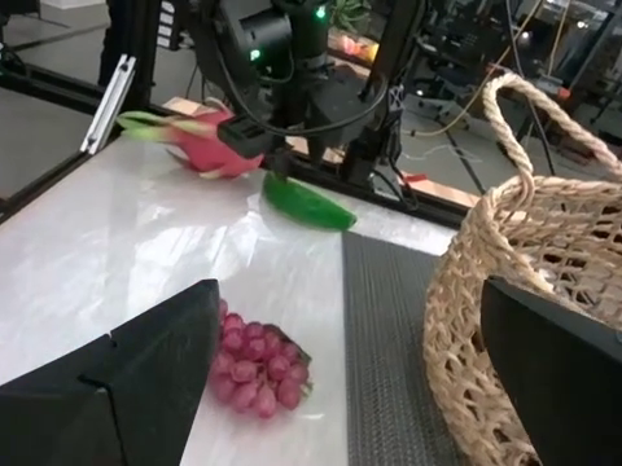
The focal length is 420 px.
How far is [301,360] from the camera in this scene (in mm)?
349

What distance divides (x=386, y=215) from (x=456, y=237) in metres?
0.327

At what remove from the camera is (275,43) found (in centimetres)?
34.1

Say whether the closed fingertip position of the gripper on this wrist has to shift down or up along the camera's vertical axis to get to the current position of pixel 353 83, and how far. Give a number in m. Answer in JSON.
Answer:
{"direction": "up", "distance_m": 0.164}

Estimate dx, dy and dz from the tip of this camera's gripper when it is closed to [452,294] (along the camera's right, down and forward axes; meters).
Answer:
(0.098, 0.030, 0.217)

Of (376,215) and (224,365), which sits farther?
(376,215)

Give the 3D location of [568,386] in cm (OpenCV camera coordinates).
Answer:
(4.6, 2.7, 7.3)

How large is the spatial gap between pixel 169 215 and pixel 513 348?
0.469m

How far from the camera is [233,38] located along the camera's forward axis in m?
0.317

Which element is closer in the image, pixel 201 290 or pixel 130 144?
pixel 201 290

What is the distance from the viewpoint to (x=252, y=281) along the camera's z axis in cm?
45.3

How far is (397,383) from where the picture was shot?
1.289 feet

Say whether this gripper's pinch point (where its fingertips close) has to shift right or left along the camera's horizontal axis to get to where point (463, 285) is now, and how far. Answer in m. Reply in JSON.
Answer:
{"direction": "right", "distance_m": 0.101}

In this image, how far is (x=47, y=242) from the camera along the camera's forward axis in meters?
0.411

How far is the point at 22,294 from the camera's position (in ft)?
1.164

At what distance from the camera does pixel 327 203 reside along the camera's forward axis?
58.5 cm

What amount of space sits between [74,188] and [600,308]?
630 mm

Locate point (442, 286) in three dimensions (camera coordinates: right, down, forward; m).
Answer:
(0.109, 0.045, 0.348)

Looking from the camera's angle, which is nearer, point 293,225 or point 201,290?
point 201,290

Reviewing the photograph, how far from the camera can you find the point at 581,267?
0.477 metres

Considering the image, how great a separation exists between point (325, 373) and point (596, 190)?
306 mm

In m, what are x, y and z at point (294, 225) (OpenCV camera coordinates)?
(-0.022, -0.010, 0.568)

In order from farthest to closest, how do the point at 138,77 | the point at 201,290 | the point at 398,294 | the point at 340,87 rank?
the point at 138,77
the point at 398,294
the point at 340,87
the point at 201,290

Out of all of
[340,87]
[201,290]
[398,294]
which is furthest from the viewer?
[398,294]

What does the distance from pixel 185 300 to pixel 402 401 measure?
33.7 centimetres

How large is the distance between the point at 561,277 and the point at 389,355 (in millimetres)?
241

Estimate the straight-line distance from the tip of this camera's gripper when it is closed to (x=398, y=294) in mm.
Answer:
414
